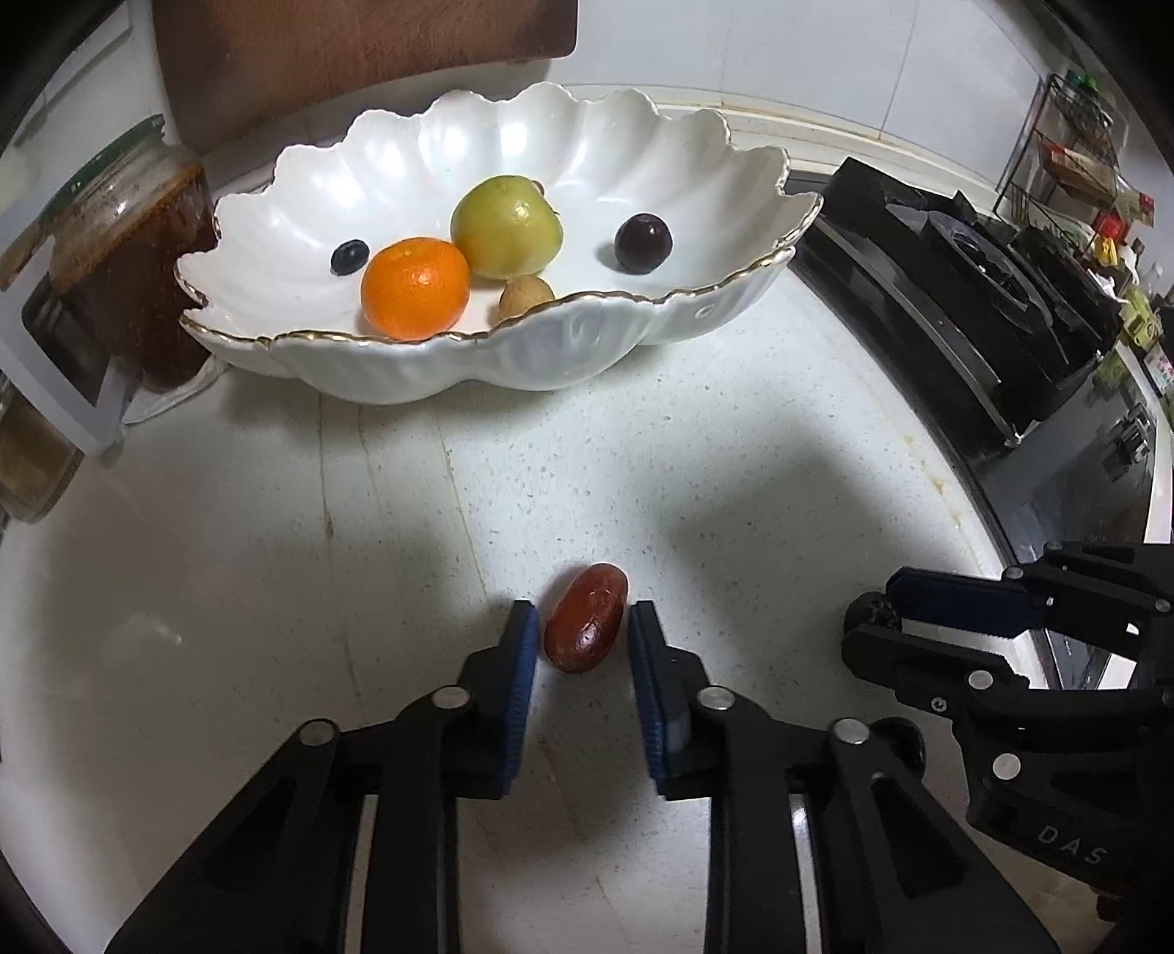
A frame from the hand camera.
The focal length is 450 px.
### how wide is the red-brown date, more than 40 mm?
No.

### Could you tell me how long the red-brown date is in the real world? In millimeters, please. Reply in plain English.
32 mm.

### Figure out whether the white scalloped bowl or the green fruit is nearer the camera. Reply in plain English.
The white scalloped bowl, I think.

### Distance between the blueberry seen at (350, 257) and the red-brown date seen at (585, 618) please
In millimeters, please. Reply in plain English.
Somewhere around 211 mm.

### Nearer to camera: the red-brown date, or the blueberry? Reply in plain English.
The red-brown date is the nearer one.

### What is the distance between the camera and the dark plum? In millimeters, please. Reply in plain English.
About 175 mm.

